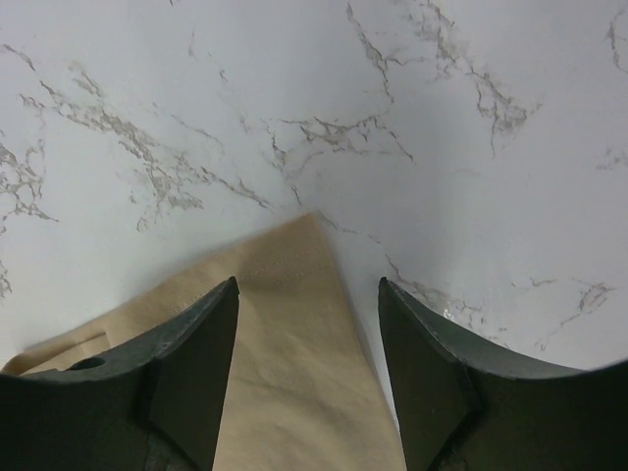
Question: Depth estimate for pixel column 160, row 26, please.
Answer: 5.9 in

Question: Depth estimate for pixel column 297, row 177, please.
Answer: 6.0 in

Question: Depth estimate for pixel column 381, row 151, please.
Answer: 5.7 in

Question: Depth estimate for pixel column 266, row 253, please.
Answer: 6.3 in

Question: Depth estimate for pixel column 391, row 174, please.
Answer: 5.7 in

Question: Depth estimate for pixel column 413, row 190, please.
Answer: 5.7 in

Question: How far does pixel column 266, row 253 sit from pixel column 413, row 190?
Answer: 2.5 in

